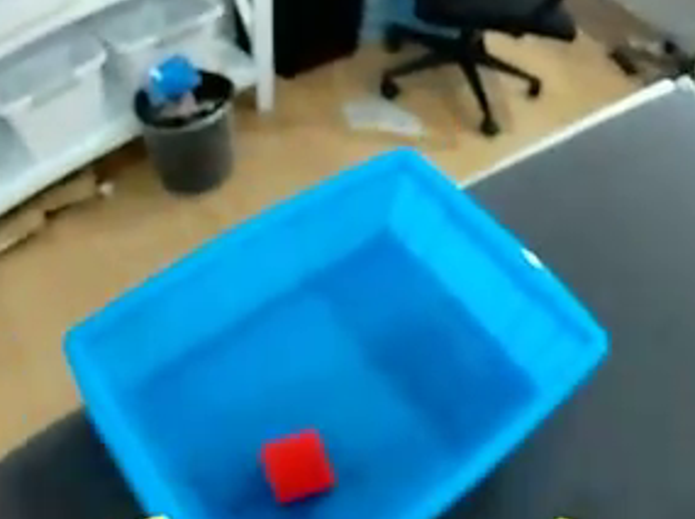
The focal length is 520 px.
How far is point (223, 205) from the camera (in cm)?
127.3
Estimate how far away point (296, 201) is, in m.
0.268
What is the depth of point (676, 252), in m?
0.386
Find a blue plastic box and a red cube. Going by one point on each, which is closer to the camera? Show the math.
Blue plastic box: pixel (515, 298), depth ~ 28.5 cm
Red cube: pixel (296, 464), depth ~ 24.4 cm
Comparison: 24.4 < 28.5
Closer: red cube
